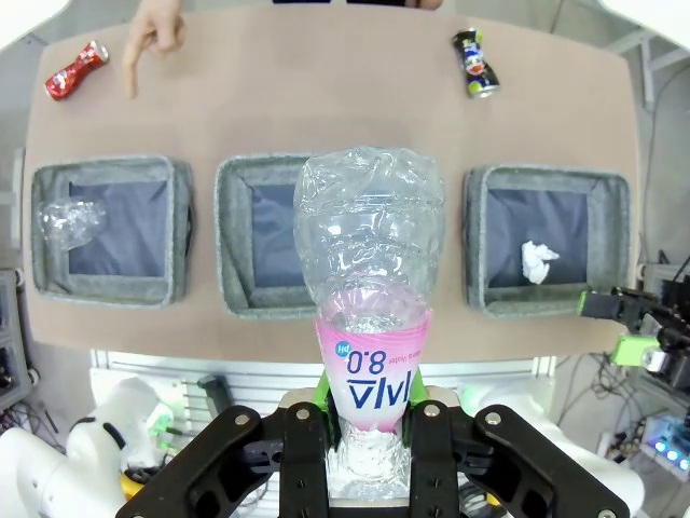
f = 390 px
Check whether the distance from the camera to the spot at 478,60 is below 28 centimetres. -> no
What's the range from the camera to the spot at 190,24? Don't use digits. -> fifty-four centimetres
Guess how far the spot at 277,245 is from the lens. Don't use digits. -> fifty-nine centimetres
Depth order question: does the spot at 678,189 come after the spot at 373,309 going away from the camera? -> yes
